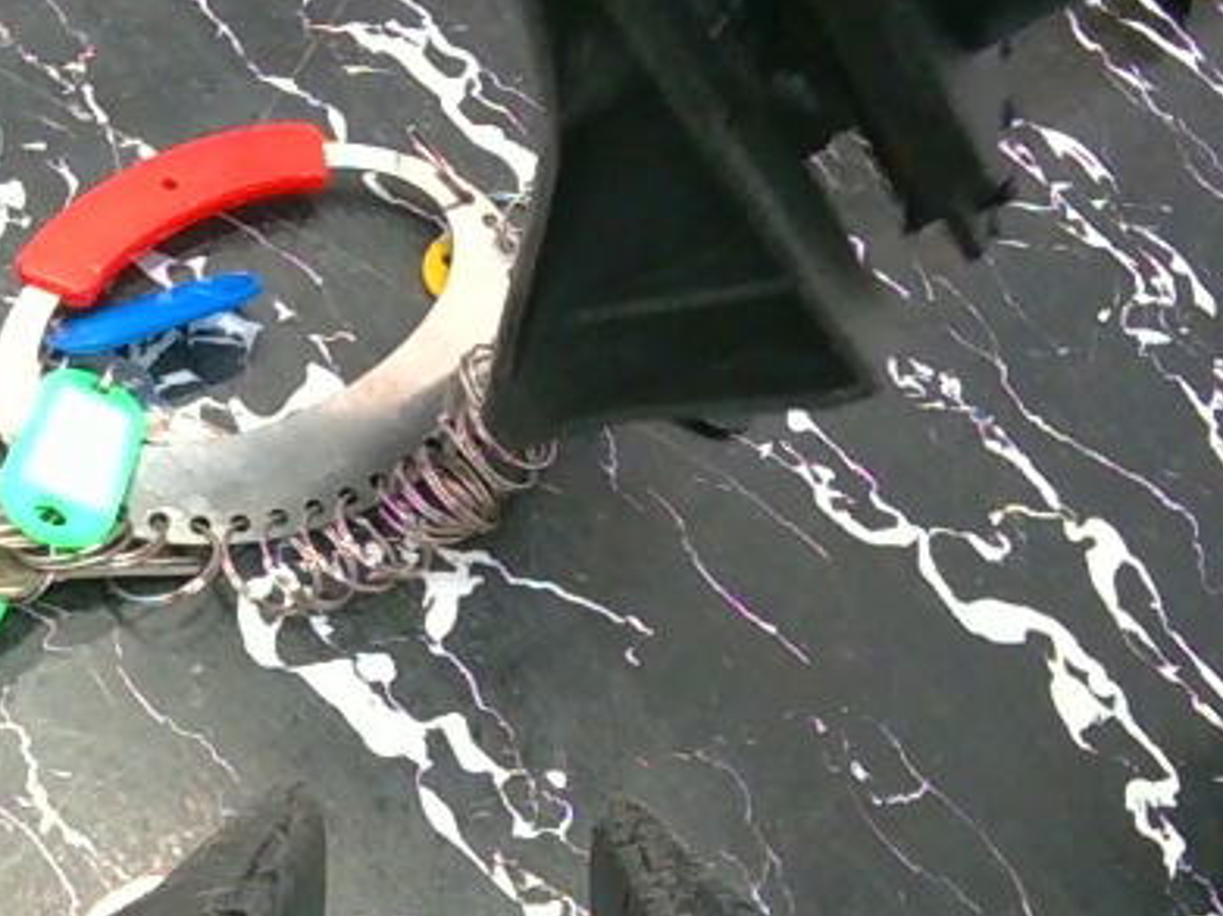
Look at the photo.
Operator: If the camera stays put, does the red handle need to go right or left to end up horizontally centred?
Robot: Right.
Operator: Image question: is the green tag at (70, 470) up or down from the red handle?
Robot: Down.
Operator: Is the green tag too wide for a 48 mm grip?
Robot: No.
